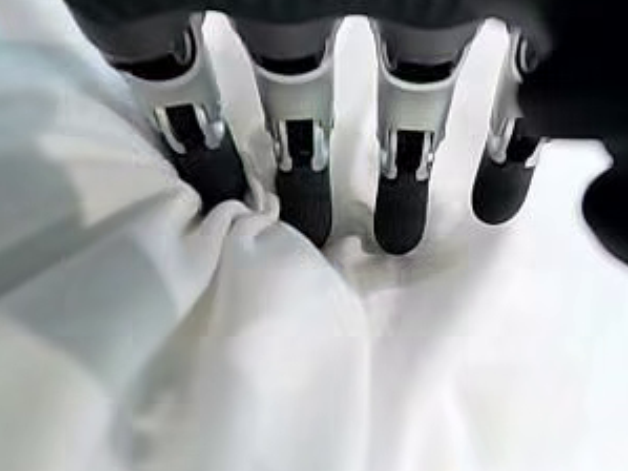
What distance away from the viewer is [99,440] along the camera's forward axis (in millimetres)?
123

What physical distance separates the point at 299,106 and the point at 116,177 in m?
0.042

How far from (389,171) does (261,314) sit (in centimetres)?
4.4

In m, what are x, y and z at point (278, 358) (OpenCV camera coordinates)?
(-0.007, 0.026, 0.135)

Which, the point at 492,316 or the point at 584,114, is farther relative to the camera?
the point at 492,316

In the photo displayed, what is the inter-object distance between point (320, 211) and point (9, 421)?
7.9 centimetres

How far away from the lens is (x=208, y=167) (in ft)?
0.494

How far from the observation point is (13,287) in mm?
128

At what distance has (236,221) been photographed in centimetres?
15.3

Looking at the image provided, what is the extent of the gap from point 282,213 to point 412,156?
1.32 inches

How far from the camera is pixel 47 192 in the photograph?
0.136 m

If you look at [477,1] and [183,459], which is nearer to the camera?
[477,1]

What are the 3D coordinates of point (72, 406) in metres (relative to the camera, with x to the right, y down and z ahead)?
(-0.045, 0.032, 0.120)

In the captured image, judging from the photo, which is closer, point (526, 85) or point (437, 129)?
point (526, 85)

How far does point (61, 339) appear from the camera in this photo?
12.3cm

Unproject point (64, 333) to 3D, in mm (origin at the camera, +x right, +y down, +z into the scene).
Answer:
(-46, 18, 124)

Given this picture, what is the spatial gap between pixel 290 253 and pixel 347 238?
21 mm

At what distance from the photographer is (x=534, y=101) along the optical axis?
59mm

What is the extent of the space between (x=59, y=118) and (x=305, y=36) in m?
0.061

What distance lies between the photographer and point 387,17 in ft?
0.244

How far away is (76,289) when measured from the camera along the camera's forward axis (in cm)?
12.9
